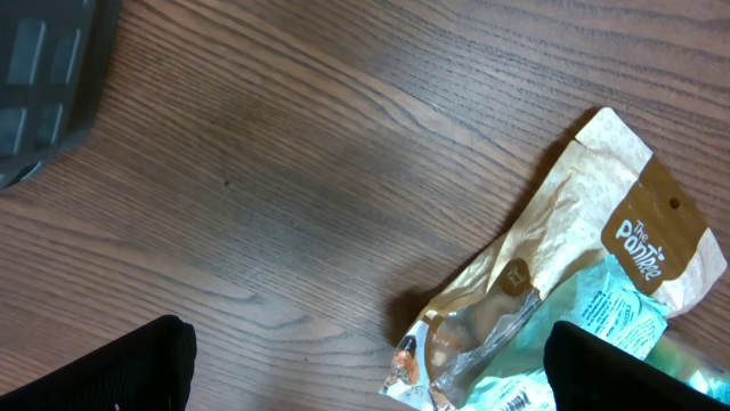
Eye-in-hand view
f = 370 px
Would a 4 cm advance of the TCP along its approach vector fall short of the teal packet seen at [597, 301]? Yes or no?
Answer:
yes
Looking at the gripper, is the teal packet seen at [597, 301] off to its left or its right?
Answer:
I'd say right.
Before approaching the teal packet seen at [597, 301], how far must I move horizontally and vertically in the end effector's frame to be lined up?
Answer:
It's 12.6 cm right and 6.2 cm down in the gripper's frame.
